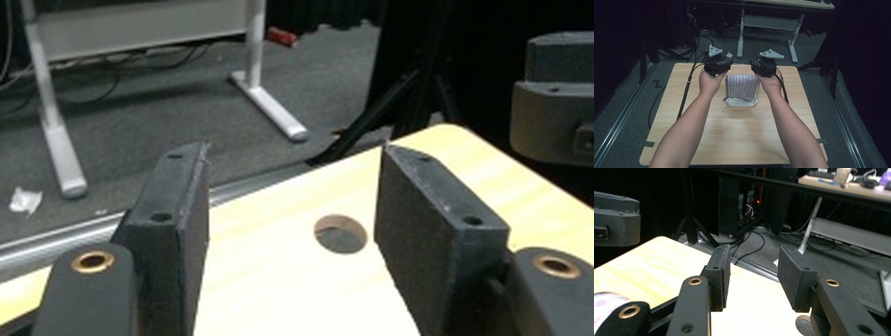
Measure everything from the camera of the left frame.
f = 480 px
From this vantage point, how far off is the point at (134,196)?
Answer:
4.4 feet
Tell me which of the point at (47,137) and the point at (16,234) sits nearer to the lens.
Answer:
the point at (16,234)
I'd like to know which is nearer the camera: the point at (230,59) or the point at (85,14).
Answer:
the point at (85,14)
